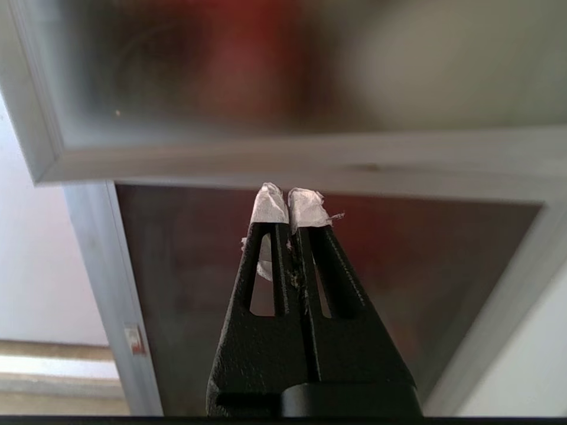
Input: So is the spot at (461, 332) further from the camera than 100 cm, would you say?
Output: No.
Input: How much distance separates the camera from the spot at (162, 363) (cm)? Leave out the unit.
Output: 70.4
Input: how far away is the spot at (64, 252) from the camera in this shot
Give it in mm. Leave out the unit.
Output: 828
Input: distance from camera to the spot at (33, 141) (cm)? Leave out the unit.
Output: 29.4
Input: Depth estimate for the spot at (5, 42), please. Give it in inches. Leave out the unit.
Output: 9.8
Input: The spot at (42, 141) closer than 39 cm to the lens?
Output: Yes.
